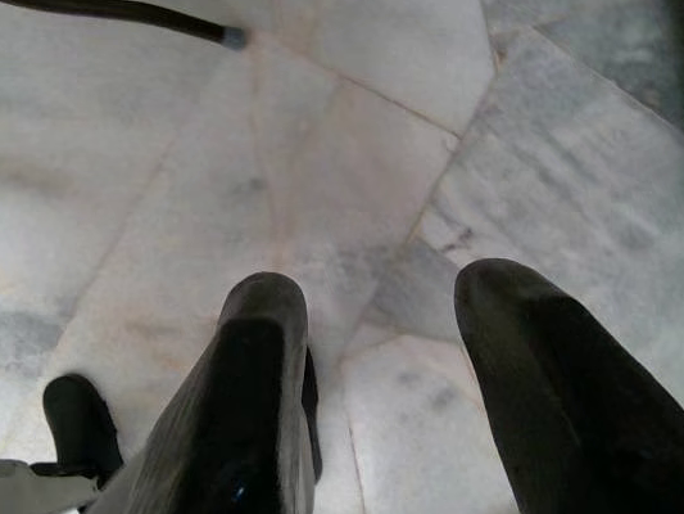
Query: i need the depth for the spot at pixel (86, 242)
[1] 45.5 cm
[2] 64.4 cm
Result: 2
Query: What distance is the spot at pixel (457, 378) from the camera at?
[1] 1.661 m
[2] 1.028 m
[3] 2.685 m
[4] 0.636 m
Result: 4
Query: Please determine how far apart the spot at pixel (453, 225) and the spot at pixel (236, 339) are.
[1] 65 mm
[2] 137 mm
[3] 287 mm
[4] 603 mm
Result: 4
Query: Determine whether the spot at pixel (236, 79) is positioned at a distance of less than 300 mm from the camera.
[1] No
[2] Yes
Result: 1
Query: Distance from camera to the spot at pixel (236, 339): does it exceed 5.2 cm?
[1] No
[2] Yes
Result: 2
